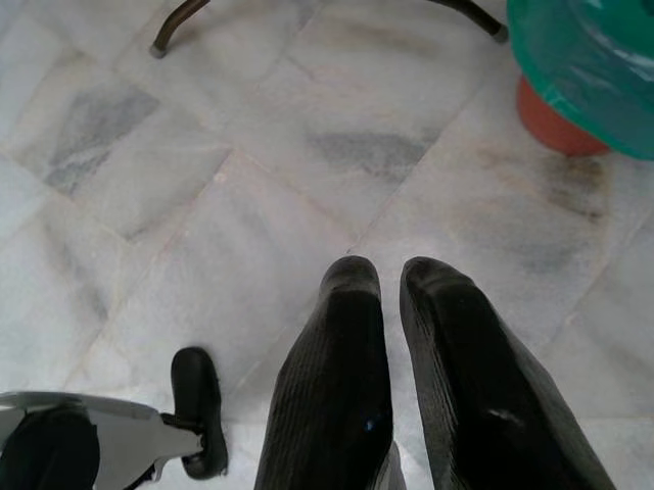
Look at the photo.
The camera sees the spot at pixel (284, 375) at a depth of 6.6 centimeters.
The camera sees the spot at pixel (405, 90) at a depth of 71.9 centimeters.
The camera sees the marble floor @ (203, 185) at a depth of 72.8 centimeters.
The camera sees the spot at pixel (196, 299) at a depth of 68.7 centimeters.
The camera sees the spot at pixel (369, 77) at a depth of 73.2 centimeters.
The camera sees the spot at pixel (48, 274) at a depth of 73.8 centimeters.
